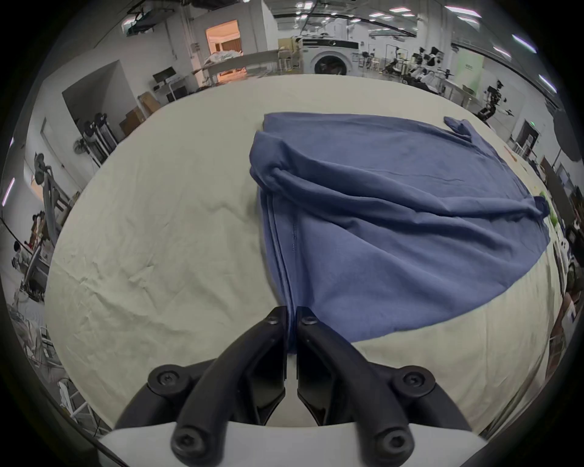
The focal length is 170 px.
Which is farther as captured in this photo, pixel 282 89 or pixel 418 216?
pixel 282 89

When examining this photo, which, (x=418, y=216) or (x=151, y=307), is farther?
(x=418, y=216)

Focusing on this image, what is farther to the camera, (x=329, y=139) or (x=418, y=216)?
(x=329, y=139)

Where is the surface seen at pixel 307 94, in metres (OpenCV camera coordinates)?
(0.040, -0.387, 0.374)

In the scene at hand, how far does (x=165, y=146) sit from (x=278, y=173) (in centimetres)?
32.7

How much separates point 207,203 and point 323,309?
167 millimetres

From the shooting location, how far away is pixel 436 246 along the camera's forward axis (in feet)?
0.545

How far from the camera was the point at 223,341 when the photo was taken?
11.5 cm

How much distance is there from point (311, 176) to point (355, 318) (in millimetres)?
155

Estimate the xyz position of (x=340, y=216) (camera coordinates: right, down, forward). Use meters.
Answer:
(0.052, -0.019, 0.182)

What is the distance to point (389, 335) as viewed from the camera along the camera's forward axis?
5.38 inches

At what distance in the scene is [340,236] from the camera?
16.7cm

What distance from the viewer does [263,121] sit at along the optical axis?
27.7cm

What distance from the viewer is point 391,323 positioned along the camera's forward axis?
139 mm

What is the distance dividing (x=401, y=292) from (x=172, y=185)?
1.071 feet

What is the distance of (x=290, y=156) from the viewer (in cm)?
18.6

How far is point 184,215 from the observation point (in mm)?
176

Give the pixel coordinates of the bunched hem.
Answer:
(292, 316)
